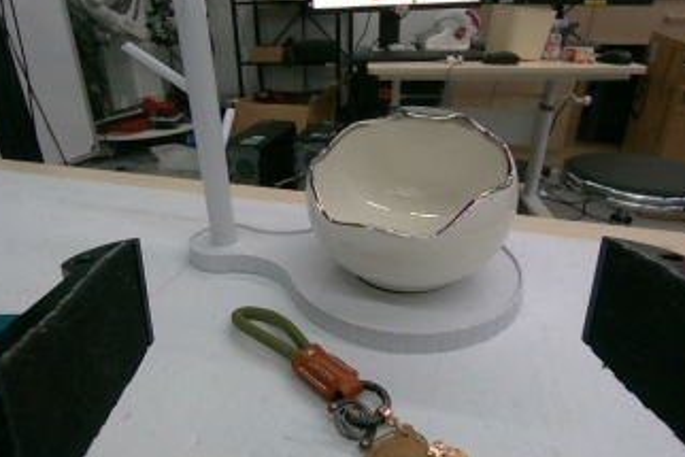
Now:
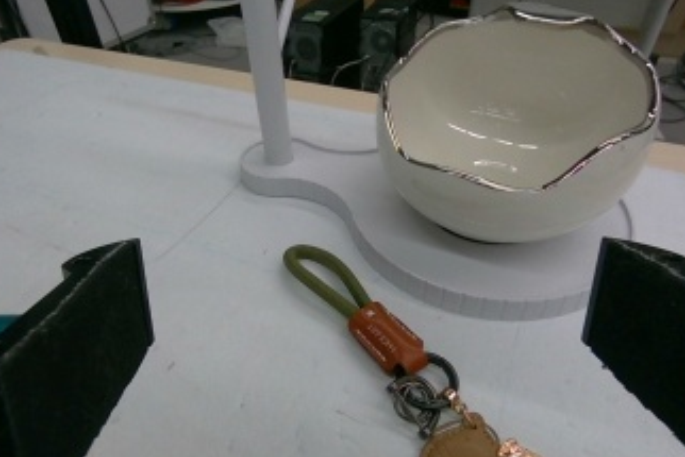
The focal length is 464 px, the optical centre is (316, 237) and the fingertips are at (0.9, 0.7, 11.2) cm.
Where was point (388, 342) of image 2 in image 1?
[327, 373]
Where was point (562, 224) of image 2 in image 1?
[459, 265]
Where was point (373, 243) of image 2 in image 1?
[310, 299]
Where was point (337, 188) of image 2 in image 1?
[277, 259]
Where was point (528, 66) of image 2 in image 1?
[421, 153]
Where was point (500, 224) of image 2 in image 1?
[412, 271]
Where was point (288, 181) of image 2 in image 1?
[233, 257]
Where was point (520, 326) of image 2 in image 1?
[439, 356]
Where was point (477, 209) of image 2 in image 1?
[393, 259]
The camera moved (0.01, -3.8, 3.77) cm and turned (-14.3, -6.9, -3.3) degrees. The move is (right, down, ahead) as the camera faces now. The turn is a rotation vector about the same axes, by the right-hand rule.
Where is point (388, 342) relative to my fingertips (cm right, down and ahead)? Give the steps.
Match in image 1: (327, 373)
Lens distortion: small
Without the rotation = (327, 373) rotated by (14.3, 6.9, 3.3) degrees = (378, 256)
Parallax in y = 256 − 342 = -86 px
Pixels from centre = 256 − 237 = 19 px
Depth = (focal length × move down − pixels from centre × move ahead) ÷ parallax = (464 × (-3.8) − 19 × 3.77) ÷ (-86) = (-1763.2 − 71.63) ÷ (-86) = -1834.83 ÷ (-86) = 21.3 cm
Right of the camera = (x − centre x) × depth ÷ focal length = (388 − 316) × 21.3 ÷ 464 = 3.3 cm
Down from the camera = (y − centre y) × depth ÷ focal length = (342 − 237) × 21.3 ÷ 464 = 4.8 cm
From the fingertips = (right, down, depth) − fingertips = (3.3, 4.8, 21.3) − (0.9, 0.7, 11.2) = (2.4, 4.1, 10.1) cm
Is that point where the fingertips would close? no
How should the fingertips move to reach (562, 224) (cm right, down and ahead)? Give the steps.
Match in image 1: (459, 265)
Lens distortion: small
Without the rotation = (459, 265) rotated by (14.3, 6.9, 3.3) degrees = (527, 157)
Parallax in y = 157 − 224 = -67 px
Pixels from centre = 157 − 237 = -80 px
Depth = (focal length × move down − pixels from centre × move ahead) ÷ parallax = (464 × (-3.8) − (-80) × 3.77) ÷ (-67) = (-1763.2 − (-301.6)) ÷ (-67) = -1461.6 ÷ (-67) = 21.8 cm
Right of the camera = (x − centre x) × depth ÷ focal length = (562 − 316) × 21.8 ÷ 464 = 11.6 cm
Down from the camera = (y − centre y) × depth ÷ focal length = (224 − 237) × 21.8 ÷ 464 = -0.6 cm
From the fingertips = (right, down, depth) − fingertips = (11.6, -0.6, 21.8) − (0.9, 0.7, 11.2) = (10.7, -1.3, 10.6) cm
Is that point where the fingertips would close? no
